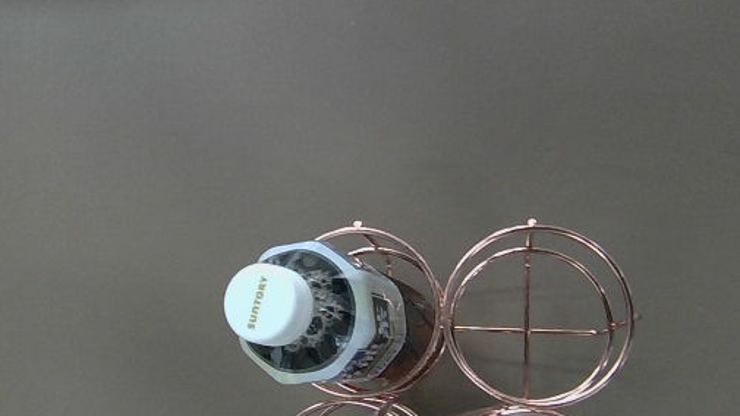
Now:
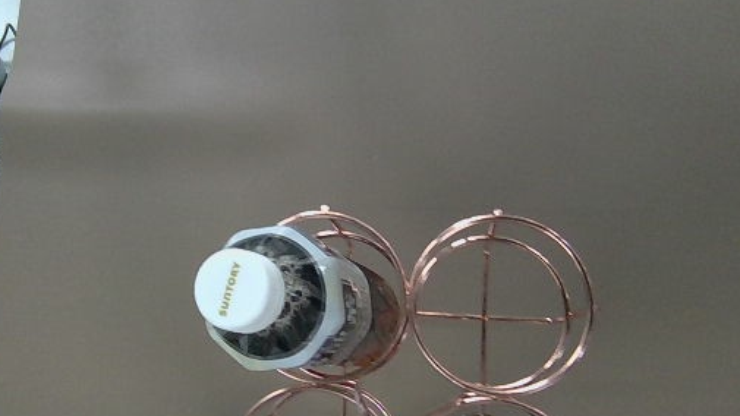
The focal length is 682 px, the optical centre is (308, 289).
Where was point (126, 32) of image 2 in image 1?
out of view
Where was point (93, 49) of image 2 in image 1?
out of view
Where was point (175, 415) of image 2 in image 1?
[163, 282]
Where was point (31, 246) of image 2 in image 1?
out of view
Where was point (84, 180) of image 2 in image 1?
[51, 12]
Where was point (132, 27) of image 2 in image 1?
out of view
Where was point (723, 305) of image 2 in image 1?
out of view
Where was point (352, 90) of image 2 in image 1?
out of view
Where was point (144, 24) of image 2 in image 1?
out of view
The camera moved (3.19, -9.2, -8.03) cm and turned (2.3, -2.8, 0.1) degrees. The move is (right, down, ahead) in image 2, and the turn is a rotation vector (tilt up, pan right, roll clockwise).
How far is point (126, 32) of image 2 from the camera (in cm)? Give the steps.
In image 1: out of view, so can't triangulate
Depth by eye ≈ 62.7 cm
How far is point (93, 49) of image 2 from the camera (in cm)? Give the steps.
In image 1: out of view, so can't triangulate
Depth by eye ≈ 63.1 cm
